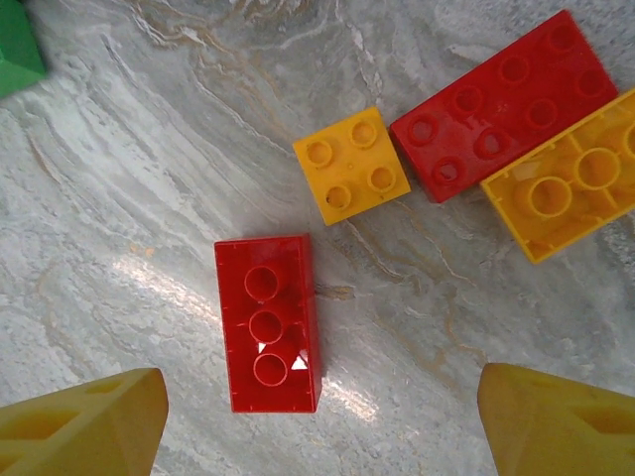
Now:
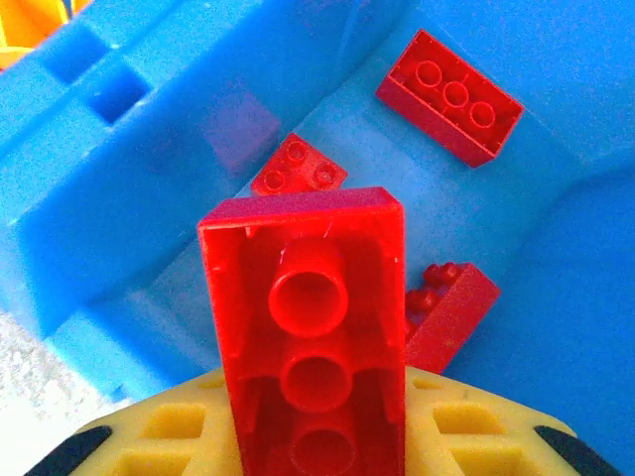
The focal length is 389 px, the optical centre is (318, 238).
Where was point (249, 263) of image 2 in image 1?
moved
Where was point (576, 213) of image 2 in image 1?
out of view
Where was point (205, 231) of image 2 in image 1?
moved
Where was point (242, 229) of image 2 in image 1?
moved
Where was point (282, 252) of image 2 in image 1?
moved
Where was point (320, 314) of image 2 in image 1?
moved
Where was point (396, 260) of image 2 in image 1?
moved
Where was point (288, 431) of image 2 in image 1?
moved
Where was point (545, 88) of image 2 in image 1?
out of view
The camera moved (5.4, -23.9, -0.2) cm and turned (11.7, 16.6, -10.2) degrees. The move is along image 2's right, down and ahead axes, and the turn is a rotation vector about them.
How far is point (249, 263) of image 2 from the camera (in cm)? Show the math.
Same point in image 1: it moved, so can't triangulate
Estimated depth ~ 6.4 cm
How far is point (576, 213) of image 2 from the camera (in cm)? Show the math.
Same point in image 1: out of view, so can't triangulate
Estimated depth ~ 18.5 cm
